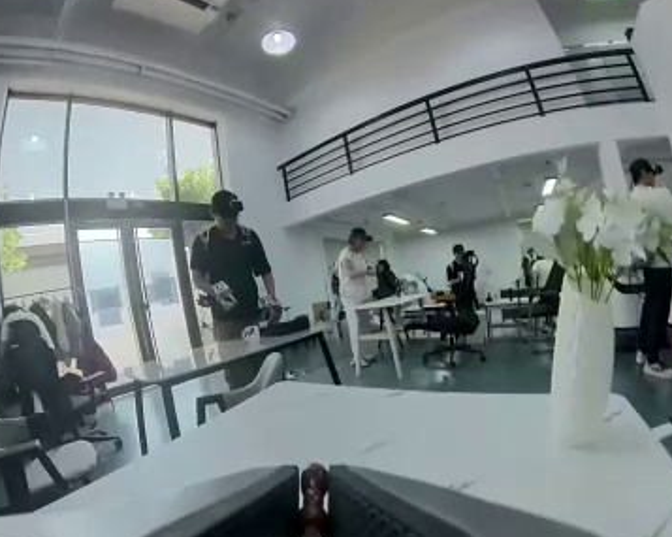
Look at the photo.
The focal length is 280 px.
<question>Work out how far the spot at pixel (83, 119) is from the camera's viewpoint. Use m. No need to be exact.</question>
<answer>3.21 m</answer>
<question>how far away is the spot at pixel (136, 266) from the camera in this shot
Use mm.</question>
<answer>3602 mm</answer>
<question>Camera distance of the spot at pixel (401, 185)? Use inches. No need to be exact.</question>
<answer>172 in</answer>
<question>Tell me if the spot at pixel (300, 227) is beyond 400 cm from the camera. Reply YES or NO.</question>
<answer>YES</answer>
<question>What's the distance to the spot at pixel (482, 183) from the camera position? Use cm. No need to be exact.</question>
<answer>439 cm</answer>
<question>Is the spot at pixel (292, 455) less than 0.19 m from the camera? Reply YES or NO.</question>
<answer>NO</answer>
